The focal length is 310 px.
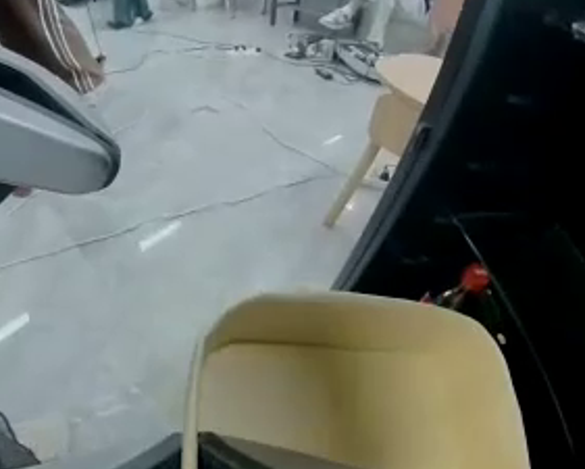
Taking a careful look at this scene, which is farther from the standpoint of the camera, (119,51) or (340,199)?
(119,51)

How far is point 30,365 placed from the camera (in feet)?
1.608

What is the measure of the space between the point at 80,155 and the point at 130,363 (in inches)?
23.98

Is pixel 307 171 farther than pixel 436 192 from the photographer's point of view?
Yes

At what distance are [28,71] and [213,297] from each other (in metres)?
0.662

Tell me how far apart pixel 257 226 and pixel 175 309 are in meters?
0.352

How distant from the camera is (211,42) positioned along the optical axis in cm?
208.3

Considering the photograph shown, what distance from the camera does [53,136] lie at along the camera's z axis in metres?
0.097

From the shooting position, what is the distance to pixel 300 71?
1847 millimetres

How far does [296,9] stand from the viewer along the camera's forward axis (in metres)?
2.726

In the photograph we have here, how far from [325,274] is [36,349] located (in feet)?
2.456

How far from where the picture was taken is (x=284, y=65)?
1.893m

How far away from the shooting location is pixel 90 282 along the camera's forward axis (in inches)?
26.45

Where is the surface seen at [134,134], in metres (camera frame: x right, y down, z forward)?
(-0.608, -0.424, 1.151)

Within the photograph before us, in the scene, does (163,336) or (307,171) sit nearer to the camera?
(163,336)

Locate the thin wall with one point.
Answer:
[363, 411]

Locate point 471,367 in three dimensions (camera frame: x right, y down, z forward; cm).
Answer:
(10.1, 6.7, 16.1)

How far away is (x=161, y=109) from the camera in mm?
1318
